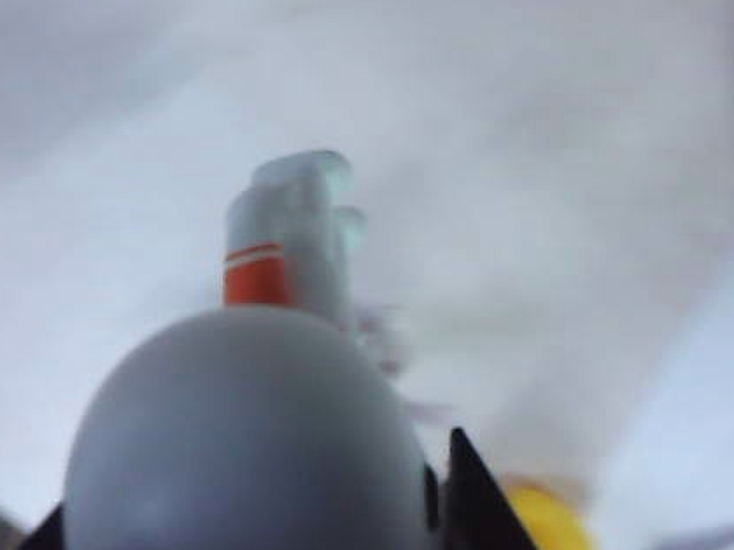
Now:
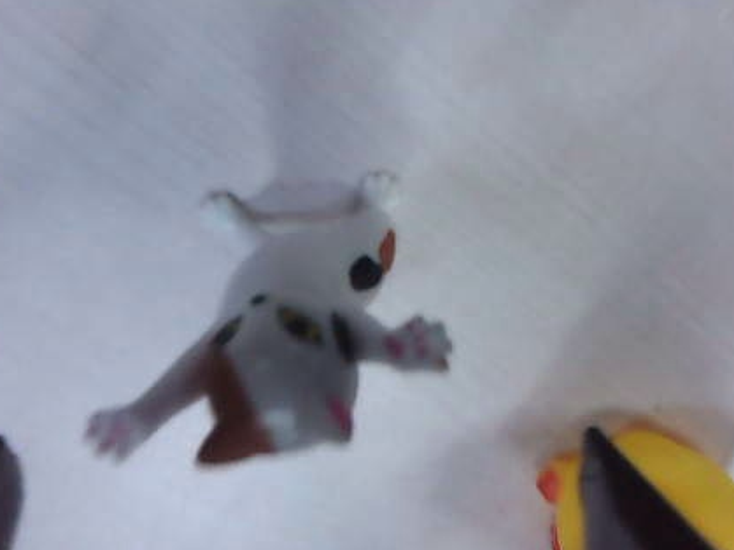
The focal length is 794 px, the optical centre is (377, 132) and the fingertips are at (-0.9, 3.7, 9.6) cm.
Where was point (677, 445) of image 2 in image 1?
[550, 500]
